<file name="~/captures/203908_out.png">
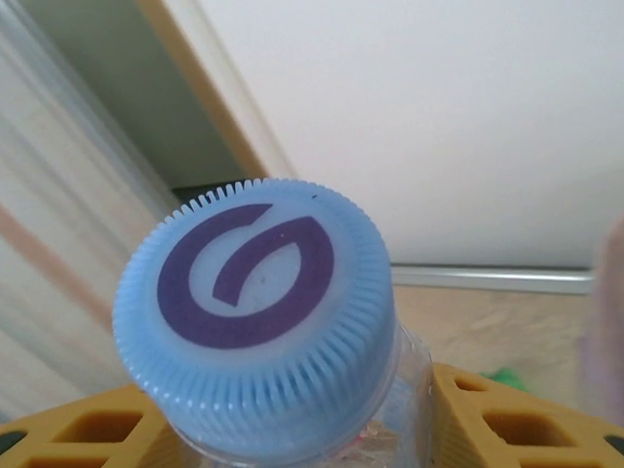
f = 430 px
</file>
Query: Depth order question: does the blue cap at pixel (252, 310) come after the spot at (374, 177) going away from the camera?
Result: No.
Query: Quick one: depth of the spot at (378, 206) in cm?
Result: That's 76.9 centimetres.
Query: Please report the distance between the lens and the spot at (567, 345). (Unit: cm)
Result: Looks like 52.2 centimetres.
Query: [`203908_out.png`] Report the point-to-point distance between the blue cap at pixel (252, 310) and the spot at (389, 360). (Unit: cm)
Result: About 2.3 centimetres, straight-line.
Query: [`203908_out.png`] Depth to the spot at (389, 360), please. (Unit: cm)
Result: Roughly 6.7 centimetres.
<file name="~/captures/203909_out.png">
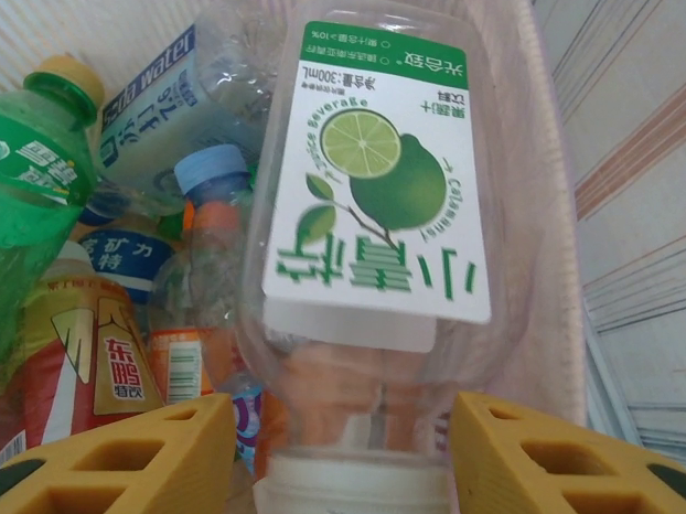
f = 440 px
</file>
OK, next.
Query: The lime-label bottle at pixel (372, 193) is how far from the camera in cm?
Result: Looks like 10.5 centimetres.
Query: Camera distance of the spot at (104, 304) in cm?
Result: Estimated at 19.4 centimetres.
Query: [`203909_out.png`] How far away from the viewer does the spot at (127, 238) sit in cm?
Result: That's 26.0 centimetres.
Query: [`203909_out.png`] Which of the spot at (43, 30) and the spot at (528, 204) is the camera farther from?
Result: The spot at (43, 30) is the more distant one.
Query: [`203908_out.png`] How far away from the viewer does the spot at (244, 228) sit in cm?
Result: I'd say 7.4 centimetres.
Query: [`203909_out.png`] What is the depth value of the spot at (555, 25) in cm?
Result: Roughly 40.2 centimetres.
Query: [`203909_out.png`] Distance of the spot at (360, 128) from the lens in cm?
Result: 11.3 centimetres.
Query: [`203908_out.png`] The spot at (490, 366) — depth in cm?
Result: It's roughly 54.5 centimetres from the lens.
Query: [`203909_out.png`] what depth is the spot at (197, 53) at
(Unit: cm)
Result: Roughly 18.3 centimetres.
